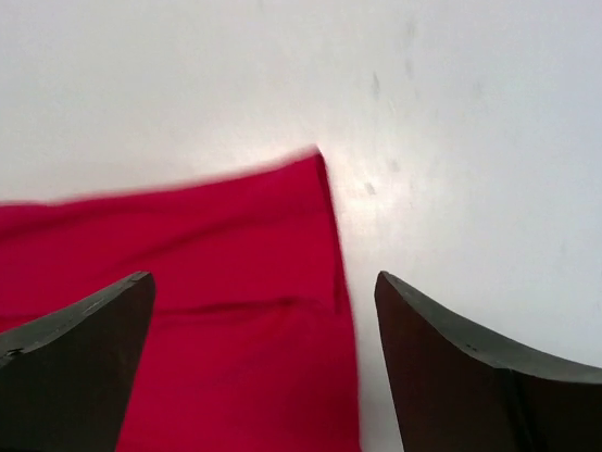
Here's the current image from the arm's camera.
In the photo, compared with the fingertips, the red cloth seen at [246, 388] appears lower.
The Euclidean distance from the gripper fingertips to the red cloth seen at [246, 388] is 155 millimetres.
